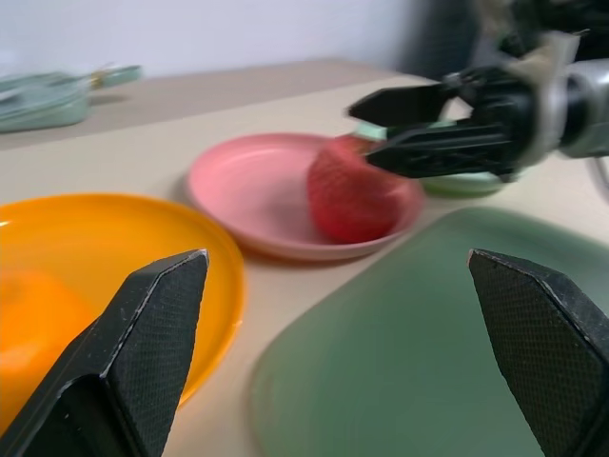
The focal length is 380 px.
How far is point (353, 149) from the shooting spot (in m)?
0.26

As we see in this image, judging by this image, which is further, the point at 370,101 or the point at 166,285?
the point at 370,101

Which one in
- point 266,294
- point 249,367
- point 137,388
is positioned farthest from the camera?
point 266,294

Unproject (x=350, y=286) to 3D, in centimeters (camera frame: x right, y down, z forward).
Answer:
(2.9, 3.6, 24.3)

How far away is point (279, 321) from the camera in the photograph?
0.700 ft

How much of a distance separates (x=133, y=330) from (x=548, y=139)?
23.5 cm

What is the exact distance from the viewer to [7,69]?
48.2cm

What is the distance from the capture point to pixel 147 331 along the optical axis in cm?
6.7

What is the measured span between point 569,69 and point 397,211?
13.3 cm

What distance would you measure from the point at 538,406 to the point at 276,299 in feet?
0.55

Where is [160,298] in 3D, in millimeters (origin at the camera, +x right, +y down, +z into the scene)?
(-28, 13, 73)

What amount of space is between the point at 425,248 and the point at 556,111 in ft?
0.40

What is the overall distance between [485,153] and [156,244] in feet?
0.70

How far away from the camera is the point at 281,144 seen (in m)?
0.39

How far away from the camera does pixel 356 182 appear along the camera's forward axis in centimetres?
24.9

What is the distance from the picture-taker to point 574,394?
63 millimetres

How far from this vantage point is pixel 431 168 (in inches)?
8.11

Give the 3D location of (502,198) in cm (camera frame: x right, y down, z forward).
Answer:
(19.7, -3.2, 37.2)

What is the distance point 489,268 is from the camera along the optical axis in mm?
88

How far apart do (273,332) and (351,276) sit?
0.07m

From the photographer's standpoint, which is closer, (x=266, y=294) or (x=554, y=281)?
(x=554, y=281)

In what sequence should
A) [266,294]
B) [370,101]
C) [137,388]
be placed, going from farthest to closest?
[370,101]
[266,294]
[137,388]

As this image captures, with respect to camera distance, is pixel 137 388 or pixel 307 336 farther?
pixel 307 336
